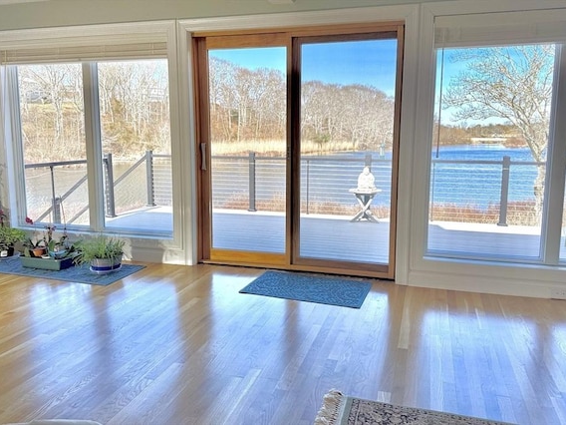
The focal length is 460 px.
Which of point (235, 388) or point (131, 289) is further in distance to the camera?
point (131, 289)

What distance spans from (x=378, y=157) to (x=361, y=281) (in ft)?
3.51

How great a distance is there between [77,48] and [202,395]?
374 centimetres

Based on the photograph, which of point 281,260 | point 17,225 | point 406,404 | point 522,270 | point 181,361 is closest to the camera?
point 406,404

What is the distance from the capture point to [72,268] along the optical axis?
4.33m

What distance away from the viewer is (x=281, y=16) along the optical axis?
3.87 meters

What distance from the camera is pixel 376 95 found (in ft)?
12.7

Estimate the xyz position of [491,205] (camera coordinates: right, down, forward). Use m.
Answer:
(1.69, -0.06, 3.69)

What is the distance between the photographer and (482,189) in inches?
145

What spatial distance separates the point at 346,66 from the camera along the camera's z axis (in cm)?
390

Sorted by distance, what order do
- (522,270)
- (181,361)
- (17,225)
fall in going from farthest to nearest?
(17,225)
(522,270)
(181,361)

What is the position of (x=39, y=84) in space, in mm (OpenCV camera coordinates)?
(-2527, -1329, 4884)

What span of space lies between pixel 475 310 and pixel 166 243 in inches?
112

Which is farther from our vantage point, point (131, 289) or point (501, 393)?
point (131, 289)

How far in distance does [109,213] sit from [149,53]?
1.68 meters

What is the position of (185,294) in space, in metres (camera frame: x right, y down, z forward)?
(-0.75, 0.64, 3.60)

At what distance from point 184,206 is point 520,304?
9.72 feet

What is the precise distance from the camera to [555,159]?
3433 mm

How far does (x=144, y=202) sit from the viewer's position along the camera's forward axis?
467 centimetres

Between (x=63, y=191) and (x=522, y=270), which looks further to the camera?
(x=63, y=191)

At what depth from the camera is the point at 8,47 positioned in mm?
4774

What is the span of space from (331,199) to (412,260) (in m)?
0.89

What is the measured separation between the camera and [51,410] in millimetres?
2059
